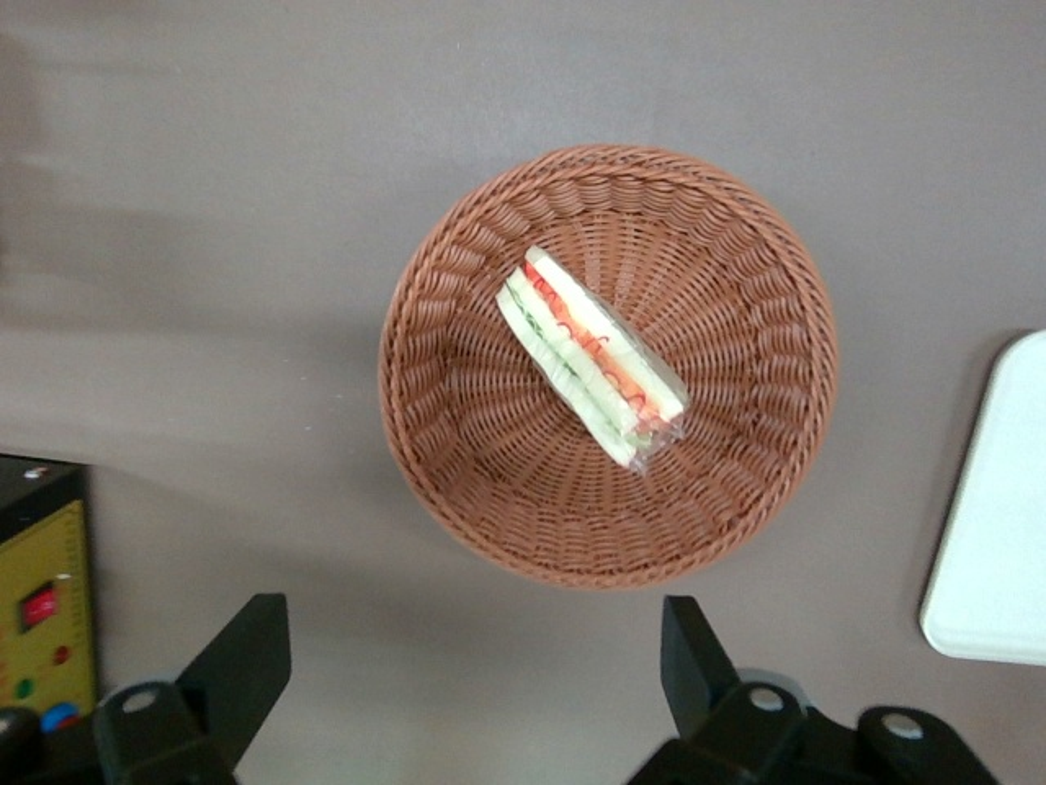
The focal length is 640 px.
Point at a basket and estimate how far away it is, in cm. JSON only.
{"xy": [695, 260], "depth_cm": 42.4}
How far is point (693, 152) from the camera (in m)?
0.420
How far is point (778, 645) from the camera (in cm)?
51.7
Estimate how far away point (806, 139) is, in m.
0.416
